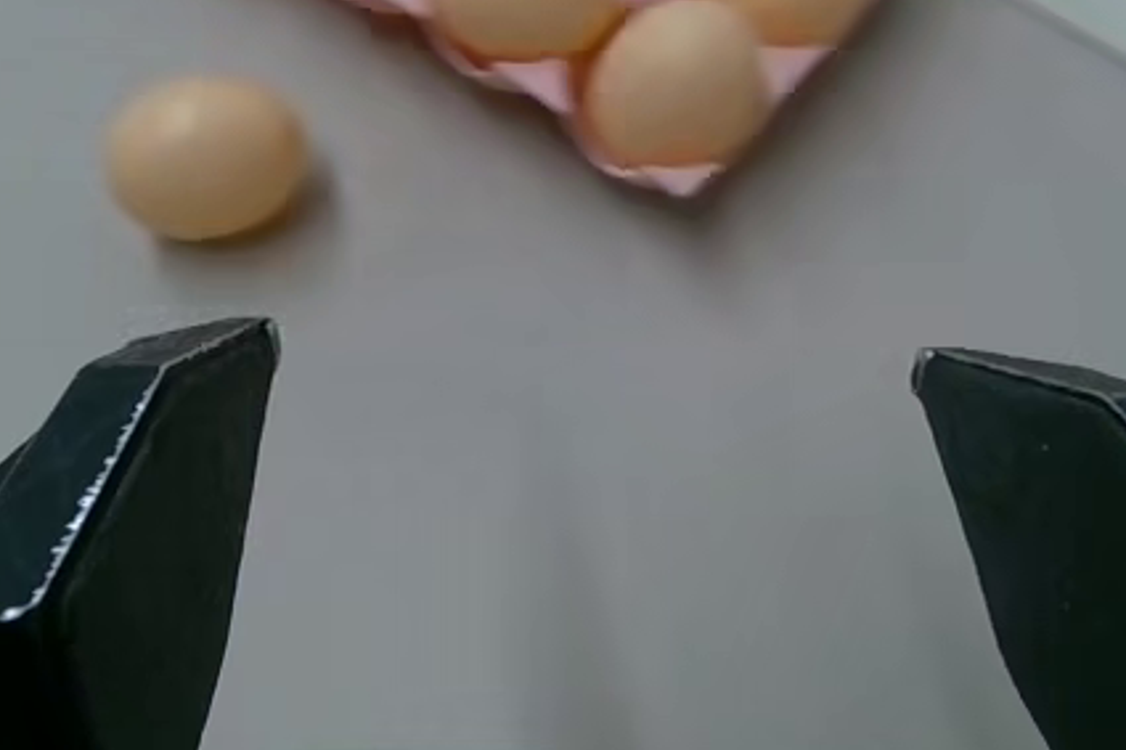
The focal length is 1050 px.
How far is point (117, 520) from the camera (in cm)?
6.2
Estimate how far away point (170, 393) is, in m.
0.071
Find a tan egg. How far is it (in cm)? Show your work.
Position in the image: (674, 99)
Endpoints: (584, 104), (761, 68)
Apparent size = sqrt((761 - 584)^2 + (104 - 68)^2) = 181 px
Real size: about 4.2 cm
Distance from the camera = focal length * real size / apparent size = 1050 * 4.2 / 181 = 24.4 cm
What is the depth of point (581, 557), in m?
0.216
